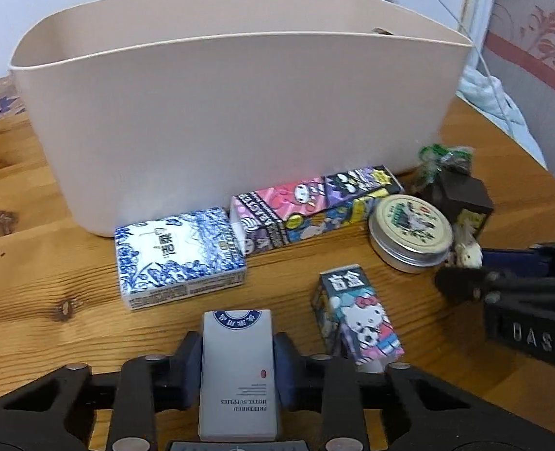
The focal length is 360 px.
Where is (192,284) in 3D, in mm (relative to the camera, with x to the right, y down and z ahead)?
(-42, 29, 173)

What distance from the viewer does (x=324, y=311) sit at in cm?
17.2

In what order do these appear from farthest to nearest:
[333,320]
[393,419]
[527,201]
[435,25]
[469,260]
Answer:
[527,201] → [435,25] → [469,260] → [333,320] → [393,419]

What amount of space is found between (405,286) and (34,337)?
0.212m

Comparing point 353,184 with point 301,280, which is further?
point 353,184

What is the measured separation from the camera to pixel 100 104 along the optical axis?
5.28 inches

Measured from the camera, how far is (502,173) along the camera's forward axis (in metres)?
0.315

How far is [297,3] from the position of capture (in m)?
0.321

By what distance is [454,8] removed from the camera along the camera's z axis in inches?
26.74

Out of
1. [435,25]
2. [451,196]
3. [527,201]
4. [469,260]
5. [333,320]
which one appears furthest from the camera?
[527,201]

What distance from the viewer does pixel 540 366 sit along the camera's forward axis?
16.8 cm

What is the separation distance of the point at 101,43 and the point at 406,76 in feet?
0.837

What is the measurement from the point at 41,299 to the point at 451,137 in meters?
0.393

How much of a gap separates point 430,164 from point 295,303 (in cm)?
13.2

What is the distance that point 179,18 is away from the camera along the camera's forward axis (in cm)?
28.8

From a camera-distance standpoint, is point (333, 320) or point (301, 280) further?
point (301, 280)

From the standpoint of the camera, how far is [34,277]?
0.180 meters

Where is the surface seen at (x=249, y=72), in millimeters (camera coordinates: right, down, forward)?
(-11, -68, 150)

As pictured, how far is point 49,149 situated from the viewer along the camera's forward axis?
0.148m

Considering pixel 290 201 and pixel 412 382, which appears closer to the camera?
pixel 412 382

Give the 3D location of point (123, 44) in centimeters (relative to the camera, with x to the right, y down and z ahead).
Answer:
(-13.5, -16.9, 27.9)

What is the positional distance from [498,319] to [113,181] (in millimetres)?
190

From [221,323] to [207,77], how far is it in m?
0.103
